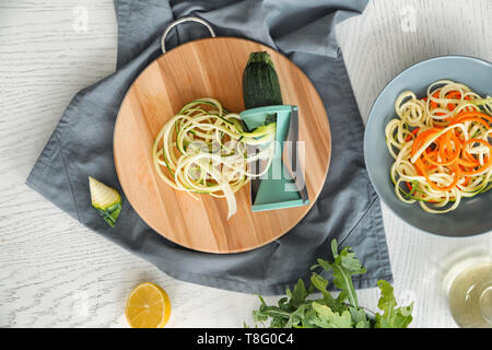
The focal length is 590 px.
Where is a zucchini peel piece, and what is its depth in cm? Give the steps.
Location: (105, 200)
Endpoints: (90, 176), (115, 223)
Size in the image = √((115 − 90)² + (223 − 176)²) = 53 px
True size ≈ 7.3 cm
Depth = focal length × true size / size in the image = 590 × 7.3 / 53 = 81.3 cm
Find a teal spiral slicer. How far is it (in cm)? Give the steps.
Location: (282, 162)
Endpoints: (276, 105), (281, 208)
Size in the image = √((281 − 276)² + (208 − 105)²) = 103 px
True size ≈ 13.5 cm
Depth = focal length × true size / size in the image = 590 × 13.5 / 103 = 77.3 cm
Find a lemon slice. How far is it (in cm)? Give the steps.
Location: (148, 306)
Endpoints: (141, 327), (155, 284)
Size in the image = √((155 − 141)² + (327 − 284)²) = 45 px
True size ≈ 6.2 cm
Depth = focal length × true size / size in the image = 590 × 6.2 / 45 = 81.3 cm
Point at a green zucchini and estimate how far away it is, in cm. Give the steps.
Location: (260, 82)
Endpoints: (258, 53), (262, 106)
Size in the image = √((262 − 258)² + (106 − 53)²) = 53 px
True size ≈ 6.8 cm
Depth = focal length × true size / size in the image = 590 × 6.8 / 53 = 75.7 cm
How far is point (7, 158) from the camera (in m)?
0.845
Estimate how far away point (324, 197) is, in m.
0.825
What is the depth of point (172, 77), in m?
0.798
